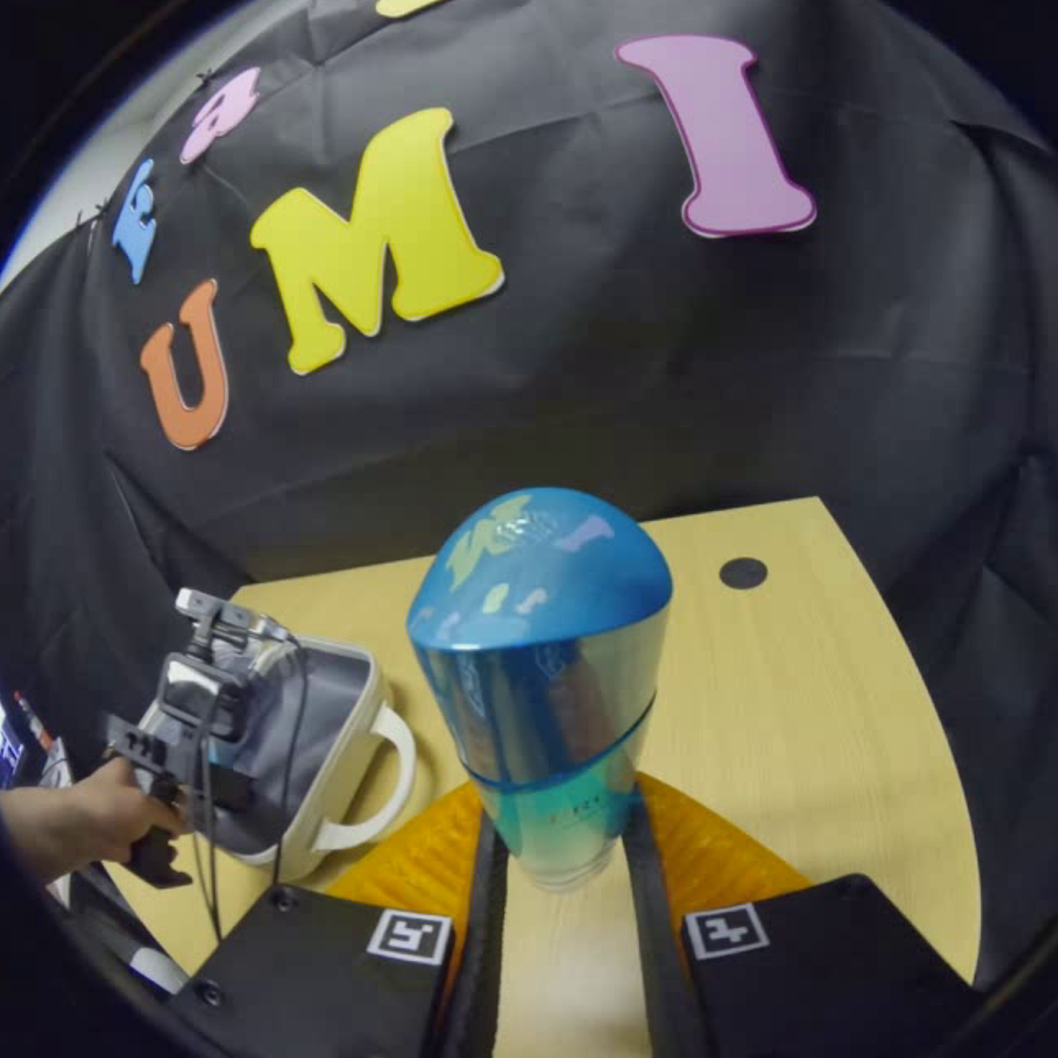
The span of the blue cap seen at (542, 597) from edge to edge is 4 cm.
Measured point to point, the blue cap seen at (542, 597) and the white handle seen at (339, 835) are 42 cm apart.
From the camera's viewpoint, the closer of the blue cap seen at (542, 597) and the white handle seen at (339, 835) is the blue cap.
